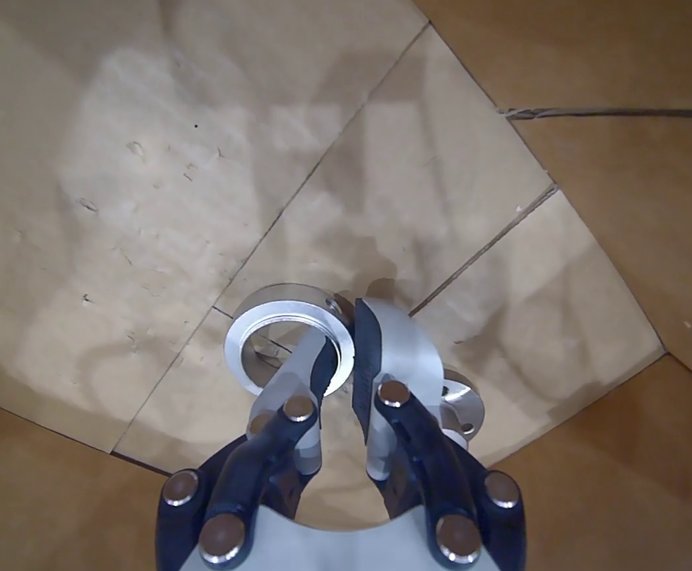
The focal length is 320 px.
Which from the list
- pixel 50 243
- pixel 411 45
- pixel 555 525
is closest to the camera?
pixel 411 45

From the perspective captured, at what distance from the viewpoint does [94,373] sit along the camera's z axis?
0.441 ft

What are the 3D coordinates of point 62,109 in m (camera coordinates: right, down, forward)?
(-0.081, -0.050, 0.090)

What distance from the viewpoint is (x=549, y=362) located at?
140 mm

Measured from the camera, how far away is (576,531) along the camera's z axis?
126 millimetres

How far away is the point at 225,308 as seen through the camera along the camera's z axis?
0.122m

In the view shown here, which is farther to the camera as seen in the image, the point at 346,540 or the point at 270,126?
the point at 270,126

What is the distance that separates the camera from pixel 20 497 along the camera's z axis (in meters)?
0.122

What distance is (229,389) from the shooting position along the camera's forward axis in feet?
0.464

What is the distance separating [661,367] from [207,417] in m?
0.217

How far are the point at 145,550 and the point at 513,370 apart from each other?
0.618 ft

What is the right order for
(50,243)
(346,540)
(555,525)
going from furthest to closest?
1. (555,525)
2. (50,243)
3. (346,540)

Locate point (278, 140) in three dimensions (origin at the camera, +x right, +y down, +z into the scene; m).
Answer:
(-0.020, -0.042, 0.095)

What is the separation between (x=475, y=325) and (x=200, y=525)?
0.364 feet

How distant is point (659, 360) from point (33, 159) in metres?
0.262

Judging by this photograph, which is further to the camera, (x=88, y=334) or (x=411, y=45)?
(x=88, y=334)

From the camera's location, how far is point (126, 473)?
0.156m

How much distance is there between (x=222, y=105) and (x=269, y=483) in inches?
3.86

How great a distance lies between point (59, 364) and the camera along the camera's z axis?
131mm

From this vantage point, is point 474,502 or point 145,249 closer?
point 474,502

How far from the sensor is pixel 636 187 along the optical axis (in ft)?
0.209

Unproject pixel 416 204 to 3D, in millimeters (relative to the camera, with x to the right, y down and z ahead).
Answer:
(23, -26, 105)

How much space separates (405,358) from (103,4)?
0.406ft
